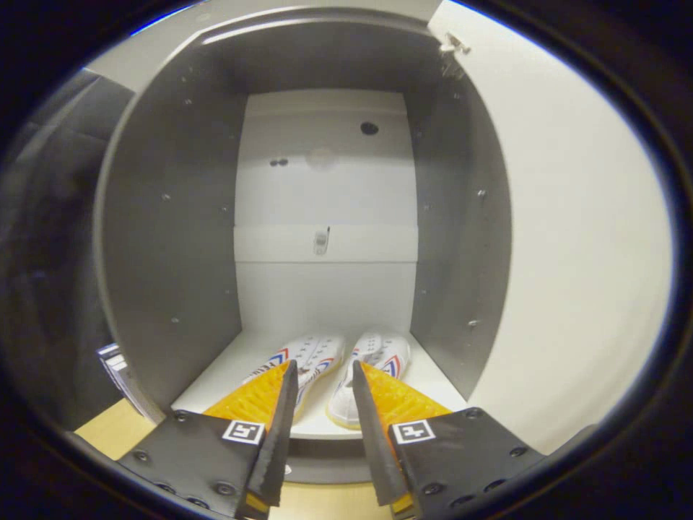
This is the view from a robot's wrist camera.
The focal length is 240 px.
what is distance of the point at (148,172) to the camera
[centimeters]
16.0

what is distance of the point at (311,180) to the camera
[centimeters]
40.4

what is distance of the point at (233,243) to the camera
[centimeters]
39.5

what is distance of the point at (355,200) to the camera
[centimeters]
41.3

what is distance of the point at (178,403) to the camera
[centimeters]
17.1

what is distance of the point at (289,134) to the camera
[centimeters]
39.2

